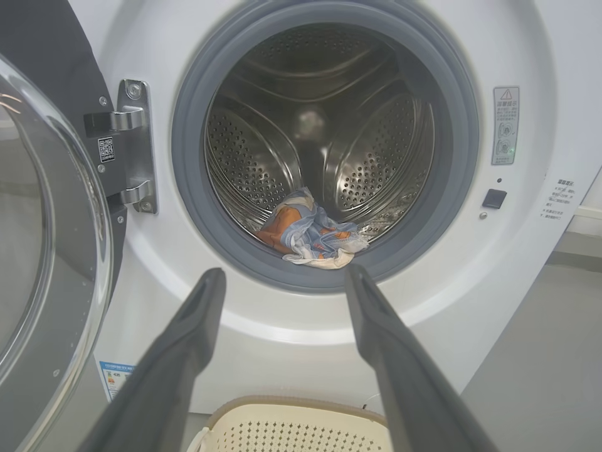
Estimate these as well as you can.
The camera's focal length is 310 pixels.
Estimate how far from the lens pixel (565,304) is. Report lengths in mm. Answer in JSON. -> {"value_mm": 1015}
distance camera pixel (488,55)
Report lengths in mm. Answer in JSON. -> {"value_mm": 288}
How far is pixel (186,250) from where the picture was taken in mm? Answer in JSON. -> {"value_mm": 368}
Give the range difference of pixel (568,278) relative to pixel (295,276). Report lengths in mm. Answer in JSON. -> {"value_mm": 767}
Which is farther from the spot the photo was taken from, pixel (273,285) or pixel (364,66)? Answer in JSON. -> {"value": "pixel (364,66)"}
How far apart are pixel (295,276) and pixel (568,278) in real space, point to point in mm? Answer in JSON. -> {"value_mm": 1298}
